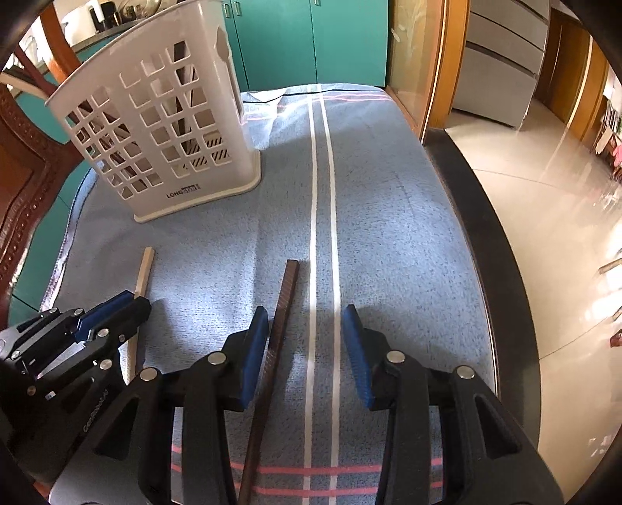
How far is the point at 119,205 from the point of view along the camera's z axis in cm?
22.4

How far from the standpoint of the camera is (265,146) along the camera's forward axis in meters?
0.218

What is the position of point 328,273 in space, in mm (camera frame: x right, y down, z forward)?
(13, 12, 145)

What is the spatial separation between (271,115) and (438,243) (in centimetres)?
22.3

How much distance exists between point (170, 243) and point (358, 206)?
0.152 metres

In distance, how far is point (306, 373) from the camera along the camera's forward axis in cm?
11.7

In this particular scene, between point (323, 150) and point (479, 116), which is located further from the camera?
point (479, 116)

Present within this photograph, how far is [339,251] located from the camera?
152 mm

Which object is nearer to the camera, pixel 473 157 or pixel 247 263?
pixel 247 263

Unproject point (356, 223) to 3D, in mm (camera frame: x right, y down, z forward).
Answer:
(34, -20, 160)

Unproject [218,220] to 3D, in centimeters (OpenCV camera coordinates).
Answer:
(-7.0, -2.6, 18.2)

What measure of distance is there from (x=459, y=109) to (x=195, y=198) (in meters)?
1.615

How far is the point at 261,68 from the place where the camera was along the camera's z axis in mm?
1062

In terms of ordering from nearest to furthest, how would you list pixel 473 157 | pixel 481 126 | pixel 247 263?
1. pixel 247 263
2. pixel 473 157
3. pixel 481 126

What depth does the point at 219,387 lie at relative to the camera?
67mm

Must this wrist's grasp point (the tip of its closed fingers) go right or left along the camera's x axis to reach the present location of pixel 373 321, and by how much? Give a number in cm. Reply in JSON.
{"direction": "right", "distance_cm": 3.5}

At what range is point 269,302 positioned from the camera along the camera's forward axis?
14.1 cm

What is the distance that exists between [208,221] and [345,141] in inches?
5.52

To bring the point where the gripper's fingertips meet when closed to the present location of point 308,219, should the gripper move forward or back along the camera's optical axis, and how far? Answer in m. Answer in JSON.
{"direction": "forward", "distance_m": 0.039}

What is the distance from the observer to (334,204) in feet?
0.561

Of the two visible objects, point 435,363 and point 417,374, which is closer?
point 417,374

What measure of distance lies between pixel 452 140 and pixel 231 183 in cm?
113.9

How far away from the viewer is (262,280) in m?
0.149

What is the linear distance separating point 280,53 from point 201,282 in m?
1.384

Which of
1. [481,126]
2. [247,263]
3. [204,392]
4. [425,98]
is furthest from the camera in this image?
[481,126]

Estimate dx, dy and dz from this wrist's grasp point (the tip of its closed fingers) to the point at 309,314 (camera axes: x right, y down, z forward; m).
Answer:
(0.000, -0.002, 0.004)

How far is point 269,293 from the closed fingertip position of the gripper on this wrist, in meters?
0.030
